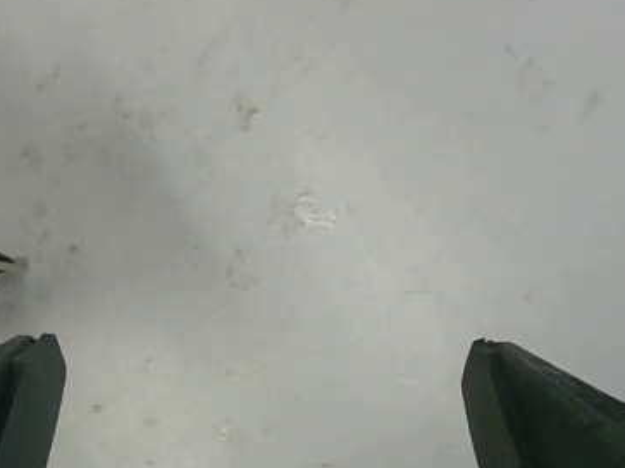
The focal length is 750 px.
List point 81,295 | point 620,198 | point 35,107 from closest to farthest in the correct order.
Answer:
point 620,198, point 81,295, point 35,107

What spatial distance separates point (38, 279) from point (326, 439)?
0.192 m

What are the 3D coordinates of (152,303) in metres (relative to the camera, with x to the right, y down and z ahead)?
(-0.091, 0.040, 0.419)

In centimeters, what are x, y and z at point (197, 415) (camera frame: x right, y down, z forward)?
(-6.3, 9.9, 40.0)

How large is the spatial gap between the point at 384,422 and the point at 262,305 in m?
0.090

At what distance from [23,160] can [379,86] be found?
0.220 m

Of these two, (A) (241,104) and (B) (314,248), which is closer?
(B) (314,248)

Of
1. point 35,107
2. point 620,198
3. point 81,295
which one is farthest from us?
point 35,107

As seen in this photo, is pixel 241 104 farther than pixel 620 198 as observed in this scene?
Yes

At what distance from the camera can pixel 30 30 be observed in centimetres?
47.4

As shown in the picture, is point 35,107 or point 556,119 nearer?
point 556,119

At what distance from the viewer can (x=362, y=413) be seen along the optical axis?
38.7cm

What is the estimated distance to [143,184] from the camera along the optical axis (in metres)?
0.437

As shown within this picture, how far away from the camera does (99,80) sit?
45.8 centimetres

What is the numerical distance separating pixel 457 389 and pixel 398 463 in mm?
48

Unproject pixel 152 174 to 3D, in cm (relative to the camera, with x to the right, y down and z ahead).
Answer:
(-9.4, -3.5, 43.7)

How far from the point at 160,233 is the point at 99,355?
3.06 inches

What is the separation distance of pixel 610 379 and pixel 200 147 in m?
0.254

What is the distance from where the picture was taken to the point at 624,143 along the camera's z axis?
1.320ft

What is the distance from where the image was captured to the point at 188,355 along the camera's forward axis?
0.408 metres

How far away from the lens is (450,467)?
14.77 inches

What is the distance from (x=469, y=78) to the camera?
42.3 centimetres

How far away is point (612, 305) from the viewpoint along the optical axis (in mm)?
383
